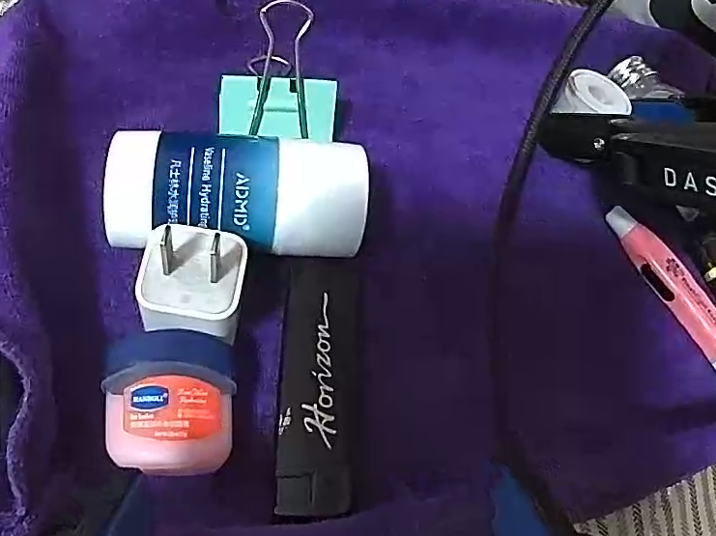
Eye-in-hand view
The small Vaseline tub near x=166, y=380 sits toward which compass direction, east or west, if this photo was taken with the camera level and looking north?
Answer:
West
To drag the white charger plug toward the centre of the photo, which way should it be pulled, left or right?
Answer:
Right
